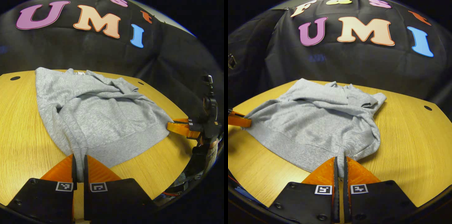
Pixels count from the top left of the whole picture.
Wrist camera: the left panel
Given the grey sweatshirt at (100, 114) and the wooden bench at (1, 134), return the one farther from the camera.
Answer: the grey sweatshirt
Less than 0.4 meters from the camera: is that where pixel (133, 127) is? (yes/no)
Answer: yes
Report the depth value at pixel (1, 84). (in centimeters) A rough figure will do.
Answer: 21 centimeters
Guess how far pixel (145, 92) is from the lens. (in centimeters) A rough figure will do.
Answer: 58 centimeters
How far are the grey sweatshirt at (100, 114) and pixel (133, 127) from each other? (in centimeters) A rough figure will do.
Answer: 9 centimeters
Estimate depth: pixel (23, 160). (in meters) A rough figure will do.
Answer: 0.10 meters
